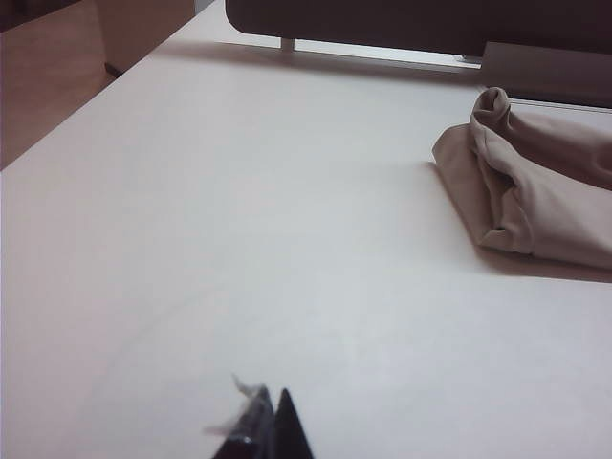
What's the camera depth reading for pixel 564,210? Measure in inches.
roughly 12.6 in
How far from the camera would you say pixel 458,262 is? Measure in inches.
roughly 12.7 in
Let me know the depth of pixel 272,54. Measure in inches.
roughly 27.8 in
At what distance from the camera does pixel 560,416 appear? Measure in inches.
roughly 9.0 in
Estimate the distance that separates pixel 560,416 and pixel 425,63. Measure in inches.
roughly 24.9 in
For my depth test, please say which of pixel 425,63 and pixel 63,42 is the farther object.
pixel 63,42
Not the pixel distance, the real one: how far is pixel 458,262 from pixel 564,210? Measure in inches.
roughly 3.4 in
